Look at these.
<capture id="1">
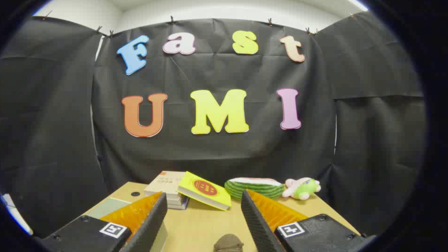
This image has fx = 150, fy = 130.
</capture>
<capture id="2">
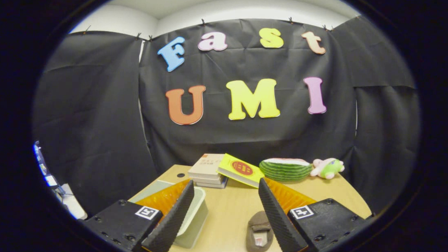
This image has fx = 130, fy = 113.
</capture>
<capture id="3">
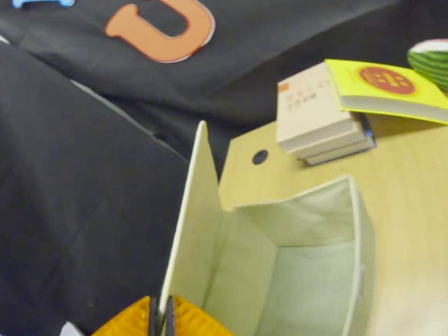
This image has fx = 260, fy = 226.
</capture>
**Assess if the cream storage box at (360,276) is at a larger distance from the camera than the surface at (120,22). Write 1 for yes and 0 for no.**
0

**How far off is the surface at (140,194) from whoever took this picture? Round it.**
38 inches

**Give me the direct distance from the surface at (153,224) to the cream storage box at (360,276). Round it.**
34 inches

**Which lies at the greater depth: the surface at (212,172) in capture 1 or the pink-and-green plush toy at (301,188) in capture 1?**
the surface at (212,172) in capture 1

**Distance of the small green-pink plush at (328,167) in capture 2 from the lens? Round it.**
21 inches

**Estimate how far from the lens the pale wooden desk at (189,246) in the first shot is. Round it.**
13 inches

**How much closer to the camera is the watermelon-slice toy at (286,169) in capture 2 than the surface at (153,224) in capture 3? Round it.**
15 inches

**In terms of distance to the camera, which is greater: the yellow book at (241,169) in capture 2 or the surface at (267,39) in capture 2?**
the surface at (267,39) in capture 2

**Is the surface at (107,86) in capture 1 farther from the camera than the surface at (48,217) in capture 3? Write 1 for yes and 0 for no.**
1

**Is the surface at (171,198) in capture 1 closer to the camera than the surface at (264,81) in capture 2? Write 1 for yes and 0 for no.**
1

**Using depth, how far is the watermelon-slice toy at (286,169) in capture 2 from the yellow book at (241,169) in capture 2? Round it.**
9 inches

